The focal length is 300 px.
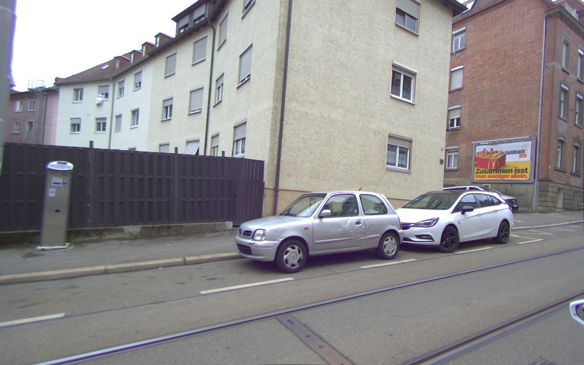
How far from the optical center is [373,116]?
11.4 metres

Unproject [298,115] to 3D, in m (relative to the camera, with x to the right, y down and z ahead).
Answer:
(0.13, -2.16, 9.69)

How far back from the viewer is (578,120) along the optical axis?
21.7m

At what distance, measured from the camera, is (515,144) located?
2010 centimetres

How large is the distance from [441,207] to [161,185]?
7.11 meters

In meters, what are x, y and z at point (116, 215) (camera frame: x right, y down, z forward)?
(-4.34, 0.72, 7.30)

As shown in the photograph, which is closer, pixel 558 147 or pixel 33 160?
pixel 33 160

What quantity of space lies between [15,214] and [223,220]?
14.7 ft

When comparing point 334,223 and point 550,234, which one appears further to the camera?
point 550,234

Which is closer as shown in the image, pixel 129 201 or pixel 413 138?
pixel 129 201

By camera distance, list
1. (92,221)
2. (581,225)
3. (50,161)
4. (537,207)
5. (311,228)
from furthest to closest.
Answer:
(537,207) > (581,225) > (92,221) > (50,161) > (311,228)

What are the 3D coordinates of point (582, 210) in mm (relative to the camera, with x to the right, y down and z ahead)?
(18635, 1569, 19373)

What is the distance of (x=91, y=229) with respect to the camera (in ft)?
22.8

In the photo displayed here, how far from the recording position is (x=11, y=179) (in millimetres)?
6273

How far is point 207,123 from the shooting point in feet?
51.4

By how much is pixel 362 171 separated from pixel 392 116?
105 inches

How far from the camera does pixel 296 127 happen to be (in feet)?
31.7

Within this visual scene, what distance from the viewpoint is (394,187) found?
12.1 m

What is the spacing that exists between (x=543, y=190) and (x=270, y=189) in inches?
758

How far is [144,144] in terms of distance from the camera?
20.9 m

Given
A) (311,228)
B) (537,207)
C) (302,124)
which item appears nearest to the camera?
(311,228)

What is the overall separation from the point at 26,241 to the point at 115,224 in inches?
63.8

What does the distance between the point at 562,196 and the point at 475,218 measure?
18.6m
